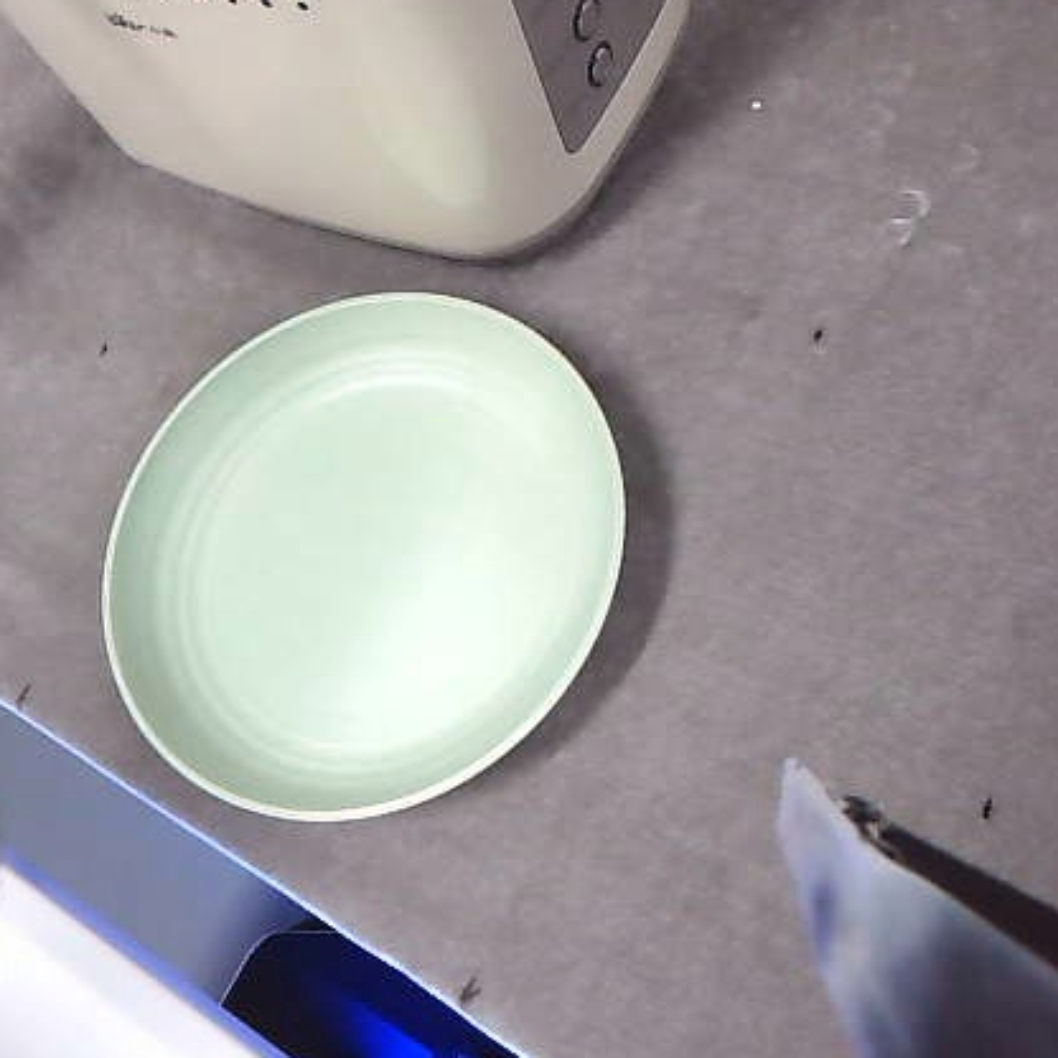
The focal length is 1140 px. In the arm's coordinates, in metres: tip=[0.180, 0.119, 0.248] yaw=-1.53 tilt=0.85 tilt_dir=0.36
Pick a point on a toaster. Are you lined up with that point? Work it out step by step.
Toaster: at (436, 118)
Going straight down, the gripper lands at: (657, 994)
Gap right in the image ≈ -0.035 m
Gap up in the image ≈ 0.250 m
Image right, in the arm's axes = (cos(yaw), sin(yaw)) = (cos(-1.53), sin(-1.53)) = (0.041, -0.999)
Image up, in the arm's axes = (-sin(yaw), cos(yaw)) = (0.999, 0.041)
Move = gap right · image right + gap up · image up = -0.035 · (0.041, -0.999) + 0.250 · (0.999, 0.041) = (0.248, 0.045) m
Target = tip + move = (0.180, 0.119) + (0.248, 0.045) = (0.428, 0.164) m
Length of the move = √(0.248² + 0.045²) = 0.252 m
Lined up (within 0.02 m)? 0.252 ≥ 0.02, so no
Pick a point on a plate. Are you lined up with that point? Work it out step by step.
Plate: at (367, 537)
Going straight down, the gripper lands at: (657, 994)
Gap right in the image ≈ -0.093 m
Gap up in the image ≈ 0.161 m
Image right, in the arm's axes = (cos(yaw), sin(yaw)) = (cos(-1.53), sin(-1.53)) = (0.041, -0.999)
Image up, in the arm's axes = (-sin(yaw), cos(yaw)) = (0.999, 0.041)
Move = gap right · image right + gap up · image up = -0.093 · (0.041, -0.999) + 0.161 · (0.999, 0.041) = (0.157, 0.100) m
Target = tip + move = (0.180, 0.119) + (0.157, 0.100) = (0.337, 0.219) m
Length of the move = √(0.157² + 0.100²) = 0.186 m
Lined up (within 0.02 m)? 0.186 ≥ 0.02, so no
